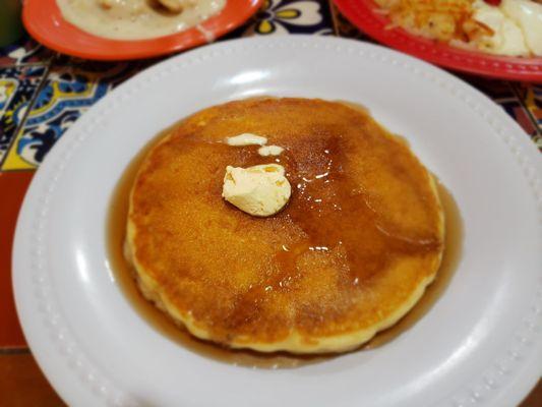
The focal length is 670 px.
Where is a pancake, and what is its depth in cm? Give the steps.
Position in the image: (293, 250)
Edge pixels: (128, 226), (442, 232)
Size in the image = √((442 − 128)² + (232 − 226)²) = 314 px
Real size ≈ 16.4 cm
Depth = focal length × real size / size in the image = 670 × 16.4 / 314 = 35.0 cm
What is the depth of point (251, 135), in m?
0.388
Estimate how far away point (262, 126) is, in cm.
39.6
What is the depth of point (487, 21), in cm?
47.5
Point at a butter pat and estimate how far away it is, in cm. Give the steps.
Position in the image: (256, 188)
Edge pixels: (223, 185), (291, 192)
Size in the image = √((291 − 223)² + (192 − 185)²) = 68 px
Real size ≈ 3.6 cm
Depth = focal length × real size / size in the image = 670 × 3.6 / 68 = 35.5 cm
